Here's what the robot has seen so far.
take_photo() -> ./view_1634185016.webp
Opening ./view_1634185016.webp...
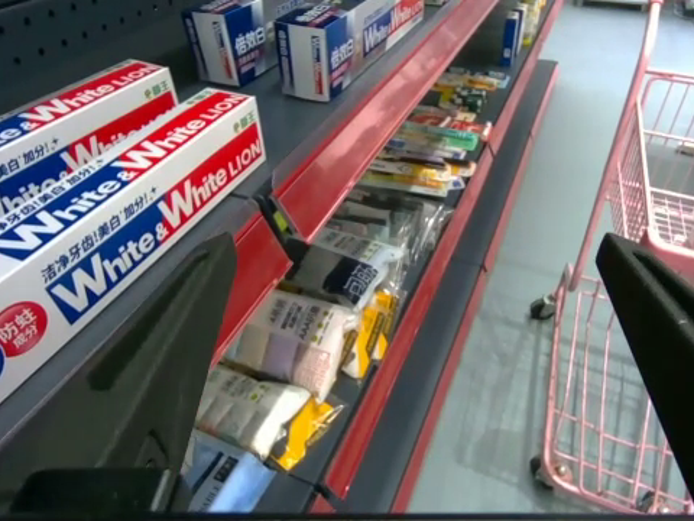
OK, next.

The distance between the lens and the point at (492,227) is 143.3cm.
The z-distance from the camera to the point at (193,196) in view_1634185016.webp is 26.4cm.
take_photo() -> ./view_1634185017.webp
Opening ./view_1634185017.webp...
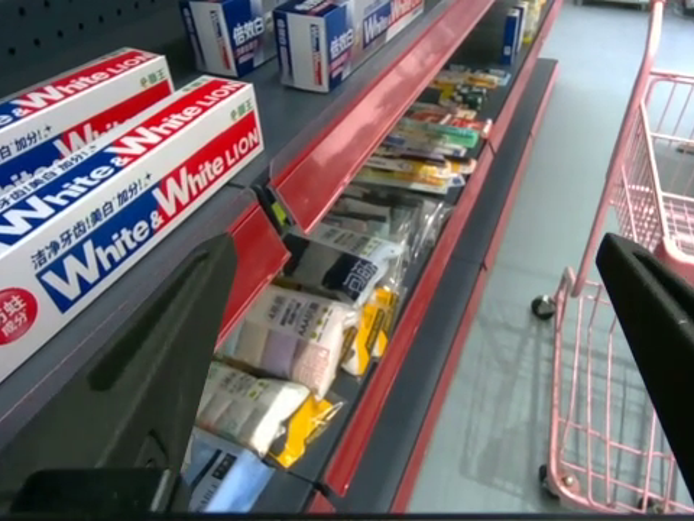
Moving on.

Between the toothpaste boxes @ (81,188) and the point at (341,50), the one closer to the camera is the toothpaste boxes @ (81,188).
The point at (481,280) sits 132.0cm from the camera.
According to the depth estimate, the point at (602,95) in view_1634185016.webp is 234.0cm from the camera.
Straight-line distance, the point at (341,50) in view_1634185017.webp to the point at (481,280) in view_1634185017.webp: 104.8cm.
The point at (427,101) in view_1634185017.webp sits 125.4cm from the camera.
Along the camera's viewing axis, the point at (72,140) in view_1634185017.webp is 29.0cm out.
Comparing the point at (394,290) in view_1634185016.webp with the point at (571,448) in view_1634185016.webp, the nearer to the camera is the point at (394,290) in view_1634185016.webp.
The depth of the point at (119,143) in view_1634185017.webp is 24.0cm.
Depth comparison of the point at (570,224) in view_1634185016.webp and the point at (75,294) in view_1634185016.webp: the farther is the point at (570,224) in view_1634185016.webp.
